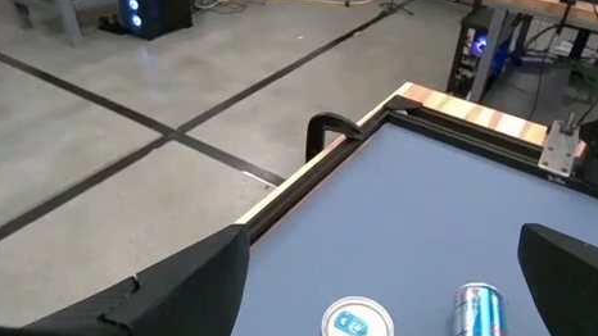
Query: Depth to the surface at <259, 26>, please. Reply in plain English.
Result: Around 3.60 m.
Query: If you measured straight from the surface at <291, 81> to the surface at <59, 241> with a ruler, what would you get? Reply in plain English.
Result: Looks like 1.66 m.
Query: Estimate how far from the lens the surface at <569, 195> is. Reply in plain English.
Result: Looks like 0.62 m.
Query: does the surface at <291, 81> sit further than 5 m away from the lens
(yes/no)
Result: no
Query: Is the gap between the camera and the surface at <18, 286> smaller than 2.6 m? (yes/no)
Result: yes
